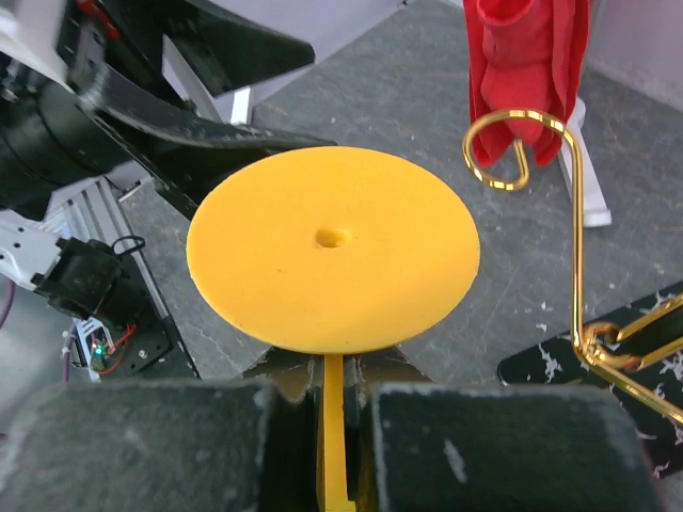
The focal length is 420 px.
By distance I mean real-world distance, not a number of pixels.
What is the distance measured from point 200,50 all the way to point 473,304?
0.37m

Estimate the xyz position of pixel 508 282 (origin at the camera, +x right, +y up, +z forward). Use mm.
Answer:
(194, -29, 482)

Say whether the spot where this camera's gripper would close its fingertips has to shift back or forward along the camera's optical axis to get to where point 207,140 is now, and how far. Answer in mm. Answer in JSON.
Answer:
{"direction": "forward", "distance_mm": 37}

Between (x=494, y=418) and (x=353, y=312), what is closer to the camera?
(x=494, y=418)

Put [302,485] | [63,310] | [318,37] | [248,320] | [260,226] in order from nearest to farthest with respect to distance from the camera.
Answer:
[302,485]
[248,320]
[260,226]
[63,310]
[318,37]

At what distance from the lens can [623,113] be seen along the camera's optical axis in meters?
0.56

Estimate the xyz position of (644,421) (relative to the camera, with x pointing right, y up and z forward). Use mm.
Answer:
(271, -147, 369)

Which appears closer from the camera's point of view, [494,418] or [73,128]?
[494,418]

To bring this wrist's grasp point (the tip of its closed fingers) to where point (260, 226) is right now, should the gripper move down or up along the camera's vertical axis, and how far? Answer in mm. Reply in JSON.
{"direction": "up", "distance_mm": 25}

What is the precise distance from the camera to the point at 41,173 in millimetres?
226

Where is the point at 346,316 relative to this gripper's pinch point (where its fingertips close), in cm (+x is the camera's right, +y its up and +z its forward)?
(0.3, 0.4, -5.6)

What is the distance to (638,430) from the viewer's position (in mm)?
367

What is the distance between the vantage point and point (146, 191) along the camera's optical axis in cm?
72.0

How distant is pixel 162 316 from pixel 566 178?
0.57 metres

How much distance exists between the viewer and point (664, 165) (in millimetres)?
506

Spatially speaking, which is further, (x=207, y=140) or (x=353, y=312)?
(x=207, y=140)

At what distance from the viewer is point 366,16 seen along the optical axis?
855mm

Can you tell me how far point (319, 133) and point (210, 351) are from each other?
14.97 inches

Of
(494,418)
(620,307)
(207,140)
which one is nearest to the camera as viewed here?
(494,418)

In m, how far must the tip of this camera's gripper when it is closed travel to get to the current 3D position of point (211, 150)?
0.10

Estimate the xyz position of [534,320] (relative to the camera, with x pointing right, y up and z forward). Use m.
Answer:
(0.211, -0.069, 0.454)

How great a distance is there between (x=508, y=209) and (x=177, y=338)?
464 millimetres

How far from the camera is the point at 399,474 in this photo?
0.03m

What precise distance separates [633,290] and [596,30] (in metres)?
0.38

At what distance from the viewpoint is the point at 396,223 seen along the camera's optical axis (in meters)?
0.11

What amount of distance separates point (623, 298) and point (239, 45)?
1.464 ft

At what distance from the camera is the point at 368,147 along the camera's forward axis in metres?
0.64
